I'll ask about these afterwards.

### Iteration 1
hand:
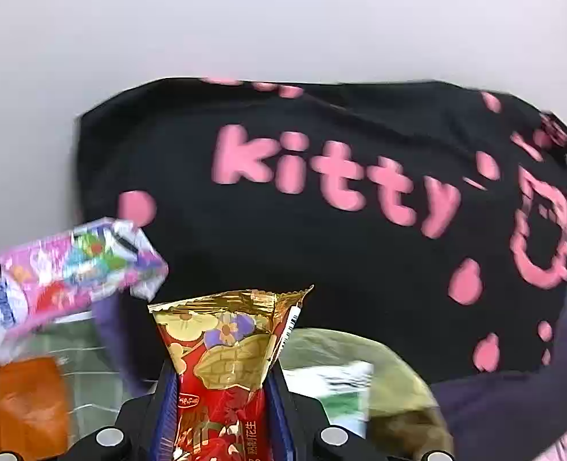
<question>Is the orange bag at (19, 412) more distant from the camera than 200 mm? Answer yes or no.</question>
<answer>Yes.</answer>

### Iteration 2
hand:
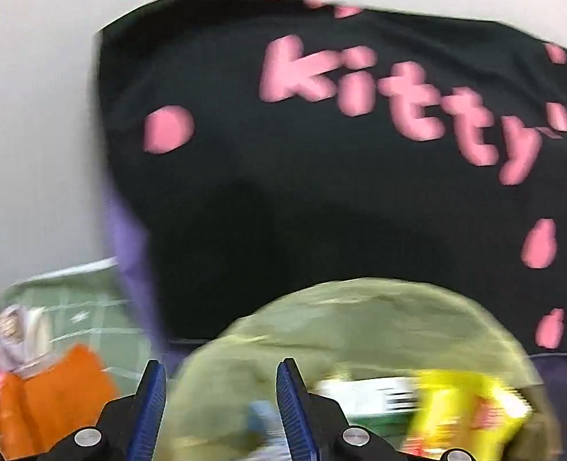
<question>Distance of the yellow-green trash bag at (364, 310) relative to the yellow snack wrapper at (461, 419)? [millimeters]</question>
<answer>Around 104 mm.</answer>
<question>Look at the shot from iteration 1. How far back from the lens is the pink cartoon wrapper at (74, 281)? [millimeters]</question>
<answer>Around 164 mm.</answer>
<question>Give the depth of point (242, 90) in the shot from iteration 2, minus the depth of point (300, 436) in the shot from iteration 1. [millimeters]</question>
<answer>186 mm.</answer>
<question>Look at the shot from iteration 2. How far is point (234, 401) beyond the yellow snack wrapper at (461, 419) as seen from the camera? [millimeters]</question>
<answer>Around 29 mm.</answer>
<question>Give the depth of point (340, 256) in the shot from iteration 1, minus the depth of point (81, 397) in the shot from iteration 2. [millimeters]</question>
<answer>129 mm.</answer>
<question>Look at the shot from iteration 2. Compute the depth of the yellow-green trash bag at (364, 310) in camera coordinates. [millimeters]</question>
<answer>Around 240 mm.</answer>
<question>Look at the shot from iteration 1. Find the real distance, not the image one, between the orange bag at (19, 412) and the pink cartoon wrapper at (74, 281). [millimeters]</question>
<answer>Around 213 mm.</answer>
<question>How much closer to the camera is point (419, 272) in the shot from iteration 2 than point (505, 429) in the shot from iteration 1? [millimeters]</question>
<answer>205 mm.</answer>
